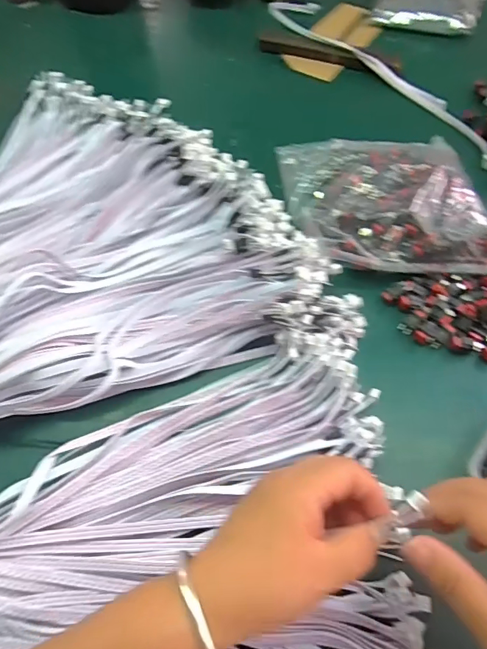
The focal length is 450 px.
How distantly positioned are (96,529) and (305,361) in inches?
7.77

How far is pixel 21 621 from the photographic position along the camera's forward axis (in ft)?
0.939

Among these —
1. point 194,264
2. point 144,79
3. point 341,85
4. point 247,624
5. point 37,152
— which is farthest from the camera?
point 144,79

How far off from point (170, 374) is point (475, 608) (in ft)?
0.872

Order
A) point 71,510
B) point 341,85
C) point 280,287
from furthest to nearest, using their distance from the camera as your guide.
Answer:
point 341,85, point 280,287, point 71,510

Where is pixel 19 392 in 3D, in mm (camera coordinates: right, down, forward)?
(-176, 54, 358)

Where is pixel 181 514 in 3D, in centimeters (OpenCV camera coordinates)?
(-4.4, 13.7, 32.8)

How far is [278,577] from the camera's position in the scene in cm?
22.3

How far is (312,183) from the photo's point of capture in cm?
47.0

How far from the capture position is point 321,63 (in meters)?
0.614

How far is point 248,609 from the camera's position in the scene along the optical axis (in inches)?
8.51

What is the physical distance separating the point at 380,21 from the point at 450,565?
2.379ft

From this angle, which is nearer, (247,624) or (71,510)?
(247,624)

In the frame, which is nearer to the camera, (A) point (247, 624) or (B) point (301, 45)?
(A) point (247, 624)

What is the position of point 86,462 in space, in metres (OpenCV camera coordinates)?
(-0.115, 0.102, 0.334)

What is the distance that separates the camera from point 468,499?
0.240 m

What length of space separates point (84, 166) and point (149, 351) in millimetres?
244

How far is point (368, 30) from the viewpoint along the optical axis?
0.661 meters

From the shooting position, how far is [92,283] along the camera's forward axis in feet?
1.347

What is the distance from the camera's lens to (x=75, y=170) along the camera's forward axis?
0.491m

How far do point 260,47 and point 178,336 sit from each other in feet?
1.543

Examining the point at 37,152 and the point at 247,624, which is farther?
the point at 37,152

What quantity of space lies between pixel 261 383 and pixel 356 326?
10.1 centimetres
